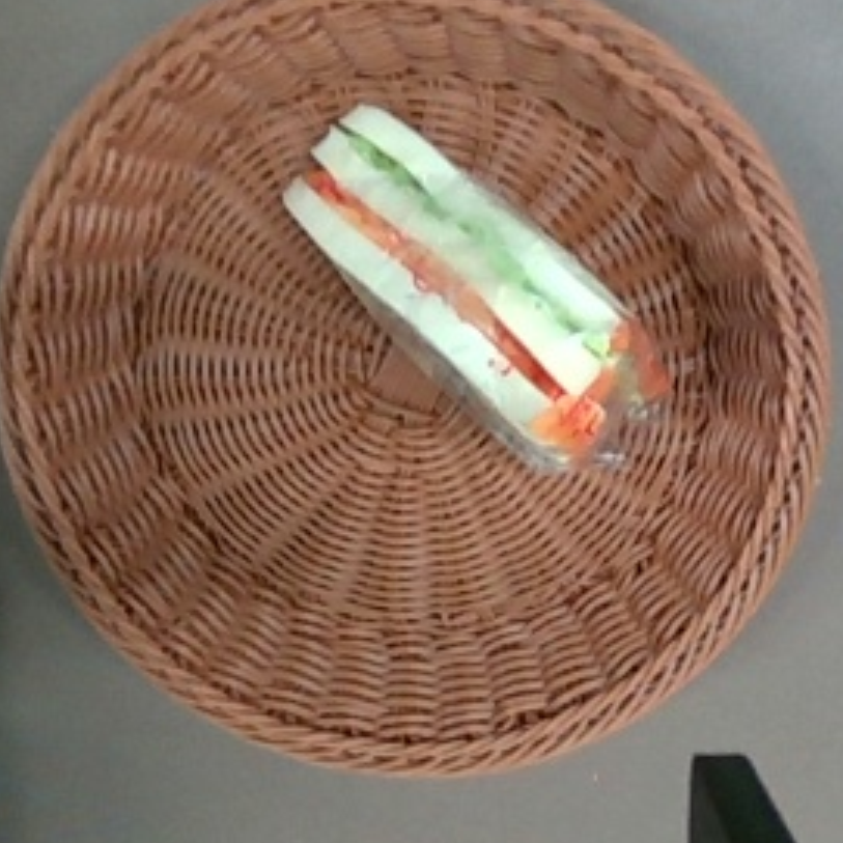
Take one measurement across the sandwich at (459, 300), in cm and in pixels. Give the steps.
Actual size ≈ 5.1 cm
Edges: (416, 347), (531, 225)
Apparent size = √((531 − 416)² + (347 − 225)²) = 168 px
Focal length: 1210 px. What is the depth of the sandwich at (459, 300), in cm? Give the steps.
Depth = focal length × actual size ÷ apparent size = 1210 × 5.1 ÷ 168 = 36.7 cm
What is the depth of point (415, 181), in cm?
40.0
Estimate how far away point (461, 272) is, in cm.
36.6
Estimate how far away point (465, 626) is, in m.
0.485
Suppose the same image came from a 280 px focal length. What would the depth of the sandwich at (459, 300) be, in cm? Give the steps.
Depth = focal length × actual size ÷ apparent size = 280 × 5.1 ÷ 168 = 8.5 cm
